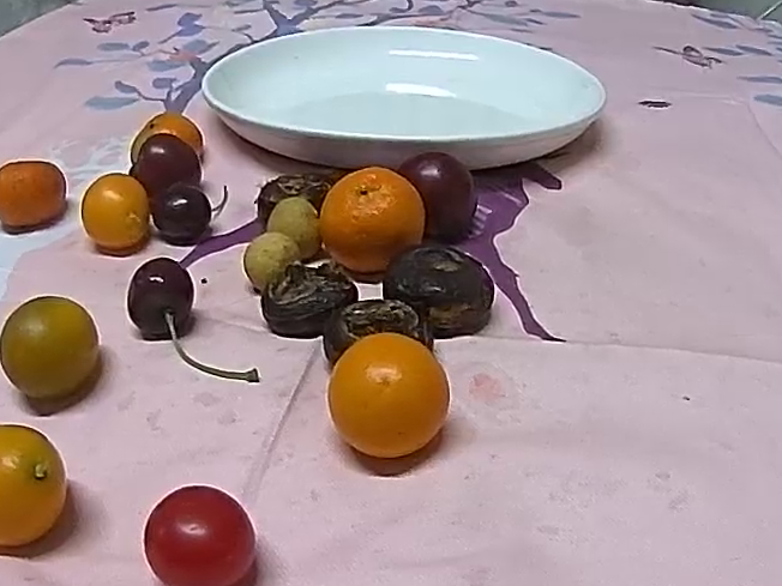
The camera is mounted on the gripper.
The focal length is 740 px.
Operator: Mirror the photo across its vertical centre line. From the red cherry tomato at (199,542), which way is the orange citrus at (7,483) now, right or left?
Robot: Right.
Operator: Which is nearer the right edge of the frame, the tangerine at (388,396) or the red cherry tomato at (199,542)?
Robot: The tangerine.
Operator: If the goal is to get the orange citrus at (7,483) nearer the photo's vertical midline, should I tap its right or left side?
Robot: Left.
